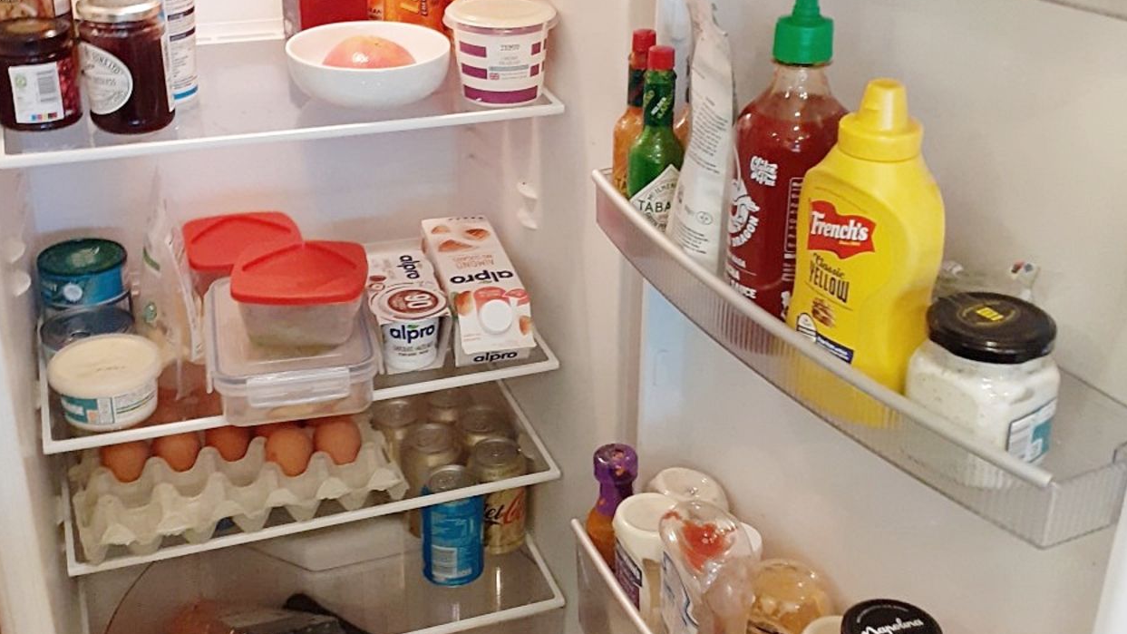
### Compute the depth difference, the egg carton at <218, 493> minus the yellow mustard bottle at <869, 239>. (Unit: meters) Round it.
0.64 metres

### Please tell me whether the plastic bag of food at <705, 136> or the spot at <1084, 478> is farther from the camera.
The plastic bag of food at <705, 136>

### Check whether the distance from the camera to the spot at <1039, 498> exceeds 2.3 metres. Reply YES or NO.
NO

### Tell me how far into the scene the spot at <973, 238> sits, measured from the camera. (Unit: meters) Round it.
1.10 metres

